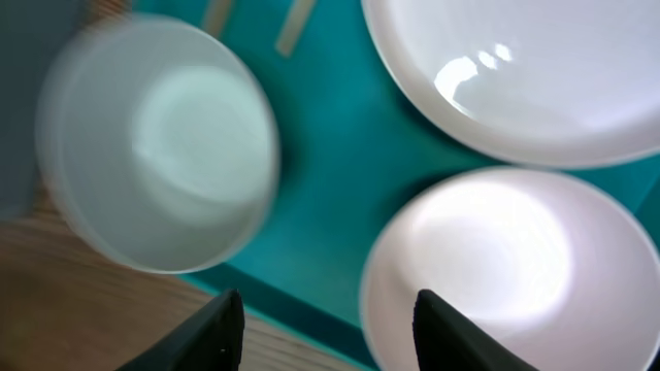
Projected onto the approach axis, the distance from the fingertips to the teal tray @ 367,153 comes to 10.6 cm.
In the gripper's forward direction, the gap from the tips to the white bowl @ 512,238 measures 7.0 cm.
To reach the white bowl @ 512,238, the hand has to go right.
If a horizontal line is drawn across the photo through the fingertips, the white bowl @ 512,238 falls above it.
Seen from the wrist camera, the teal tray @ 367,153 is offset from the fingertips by 2.2 cm right.
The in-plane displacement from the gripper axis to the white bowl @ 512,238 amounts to 9.3 cm right and 2.3 cm down.
